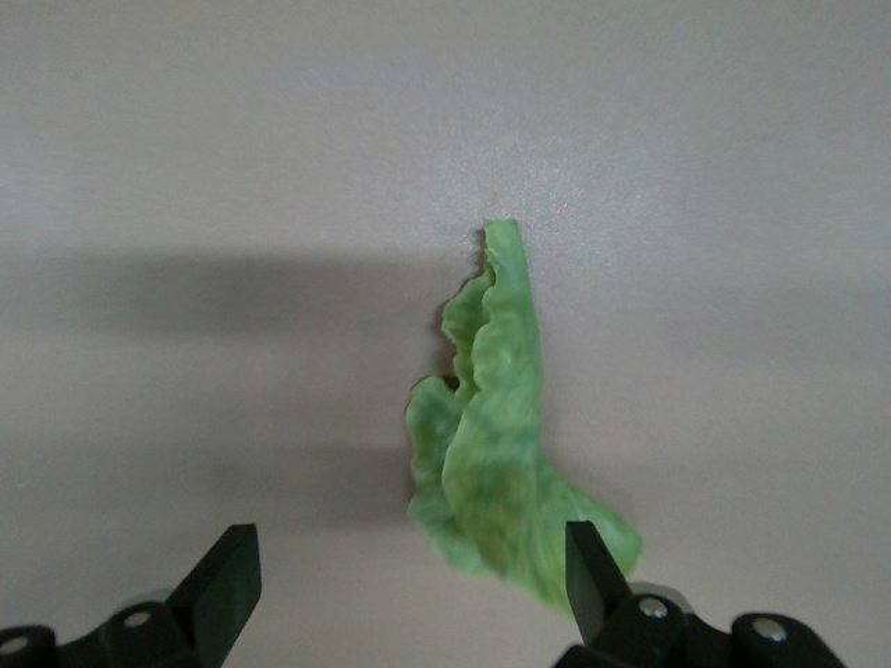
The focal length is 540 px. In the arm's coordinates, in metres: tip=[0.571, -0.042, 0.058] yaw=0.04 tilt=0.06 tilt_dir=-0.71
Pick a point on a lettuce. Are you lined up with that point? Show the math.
Lettuce: at (500, 439)
Spot straight below the gripper: (414, 472)
Error right in the image: about 0.031 m
Error up in the image: about 0.019 m
Image right, in the arm's axes = (cos(yaw), sin(yaw)) = (cos(0.04), sin(0.04)) = (0.999, 0.040)
Image up, in the arm's axes = (-sin(yaw), cos(yaw)) = (-0.040, 0.999)
Move = error right * image right + error up * image up = 0.031 * (0.999, 0.040) + 0.019 * (-0.040, 0.999) = (0.030, 0.020) m
Goal = tip + move = (0.571, -0.042) + (0.030, 0.020) = (0.601, -0.022) m
Length of the move = sqrt(0.030^2 + 0.020^2) = 0.036 m
Lined up (within 0.02 m)? 0.036 >= 0.02, so no
